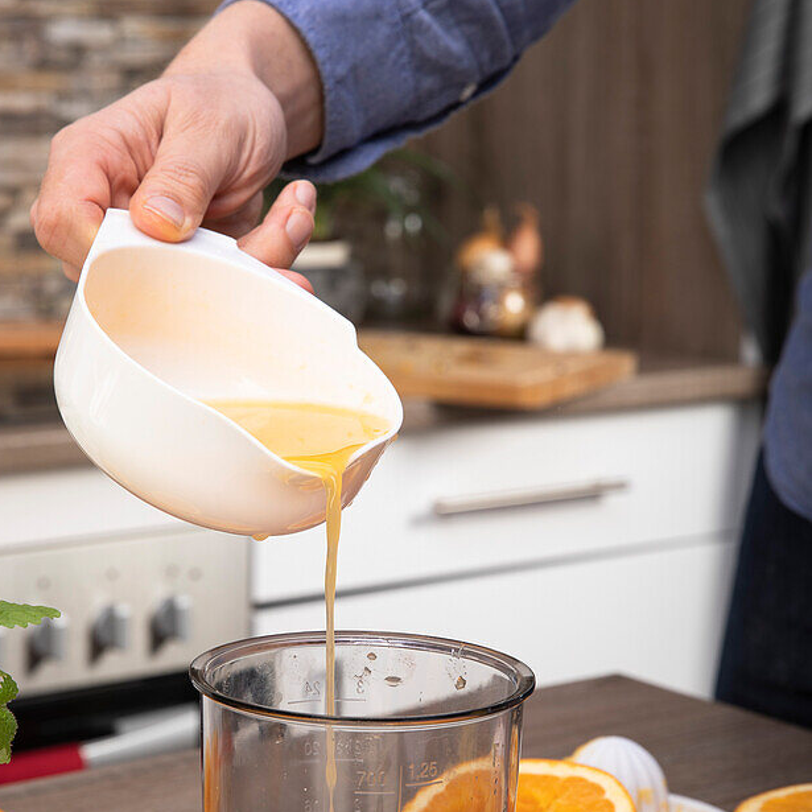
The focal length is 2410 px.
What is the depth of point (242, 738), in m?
0.741
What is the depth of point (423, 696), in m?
0.804
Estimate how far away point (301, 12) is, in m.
1.156
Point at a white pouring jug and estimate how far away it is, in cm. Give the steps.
Pixel: (198, 358)
Edge pixels: (79, 279), (355, 494)
Apparent span = sqrt((355 - 79)**2 + (494 - 279)**2) = 350 px
True span ~ 13.0 cm
Depth = focal length * true span / apparent span = 2410 * 13.0 / 350 = 89.5 cm
